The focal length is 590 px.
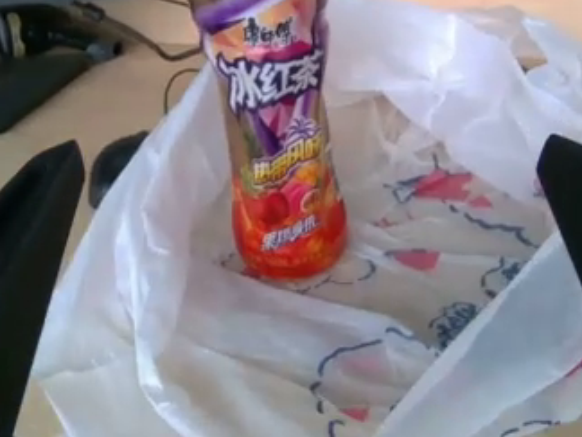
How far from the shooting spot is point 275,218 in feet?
1.009

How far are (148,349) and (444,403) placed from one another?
123 mm

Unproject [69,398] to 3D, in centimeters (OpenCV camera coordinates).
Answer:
(-9.1, 7.4, 24.6)

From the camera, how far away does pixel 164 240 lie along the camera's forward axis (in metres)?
0.292

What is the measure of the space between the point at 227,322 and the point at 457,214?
6.21 inches

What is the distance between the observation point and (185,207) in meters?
0.316

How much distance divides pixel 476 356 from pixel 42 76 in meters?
0.574

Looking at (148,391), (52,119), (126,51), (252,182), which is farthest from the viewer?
(126,51)

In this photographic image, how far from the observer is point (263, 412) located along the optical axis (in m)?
0.245

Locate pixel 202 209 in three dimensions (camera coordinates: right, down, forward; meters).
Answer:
(-0.050, -0.005, 0.330)

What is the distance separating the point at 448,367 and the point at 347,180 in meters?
0.187

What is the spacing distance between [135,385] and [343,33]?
26.6 cm

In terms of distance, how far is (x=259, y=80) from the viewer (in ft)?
0.849

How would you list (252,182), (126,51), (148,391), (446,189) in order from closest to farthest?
(148,391) → (252,182) → (446,189) → (126,51)

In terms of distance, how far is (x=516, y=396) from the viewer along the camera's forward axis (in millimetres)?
237

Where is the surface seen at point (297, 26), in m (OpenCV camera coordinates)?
(0.002, -0.081, 0.249)

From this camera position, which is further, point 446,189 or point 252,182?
point 446,189

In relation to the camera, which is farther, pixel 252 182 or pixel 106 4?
pixel 106 4

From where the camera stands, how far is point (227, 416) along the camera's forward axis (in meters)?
0.242

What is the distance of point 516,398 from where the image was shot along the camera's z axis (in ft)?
0.777

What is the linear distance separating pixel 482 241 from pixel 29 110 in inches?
18.02

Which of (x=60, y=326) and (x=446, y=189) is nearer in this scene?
(x=60, y=326)

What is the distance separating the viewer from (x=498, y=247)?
1.101 ft
